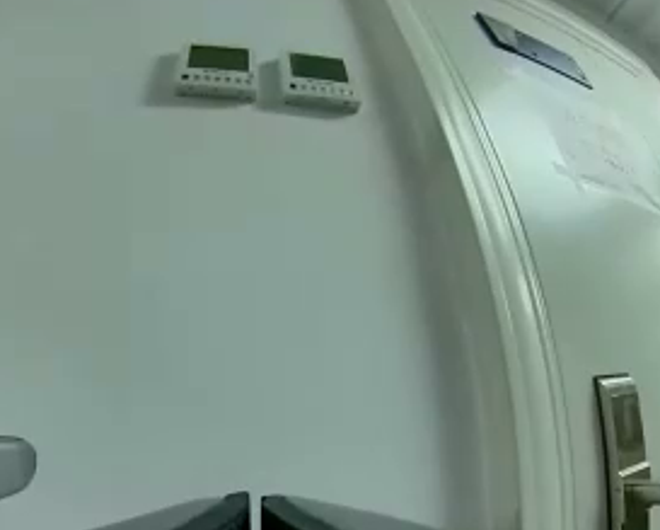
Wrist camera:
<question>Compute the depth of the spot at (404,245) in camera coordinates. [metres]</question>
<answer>0.342 m</answer>
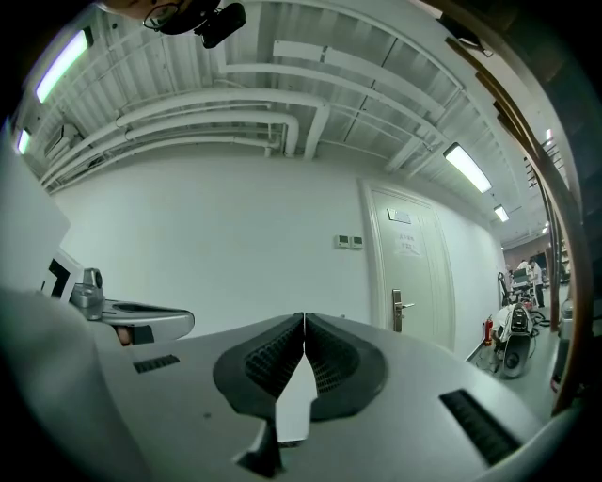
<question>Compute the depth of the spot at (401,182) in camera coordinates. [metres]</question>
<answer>1.412 m</answer>
